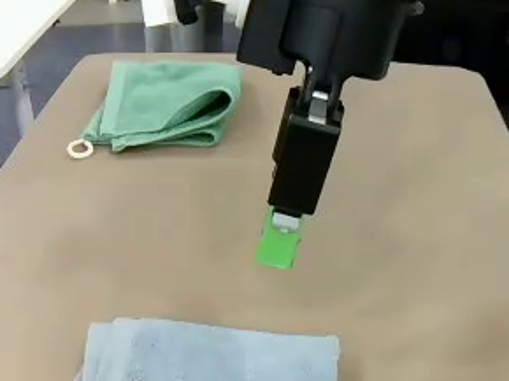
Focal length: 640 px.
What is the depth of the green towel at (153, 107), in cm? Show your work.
Physical span: about 16.3 cm
Edges: (100, 107), (234, 107)
Span in the image = 234 - 100 = 134 px
Depth = focal length * physical span / span in the image = 640 * 16.3 / 134 = 77.9 cm
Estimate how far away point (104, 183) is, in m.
0.644
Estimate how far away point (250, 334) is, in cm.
49.5
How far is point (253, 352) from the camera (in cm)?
48.4
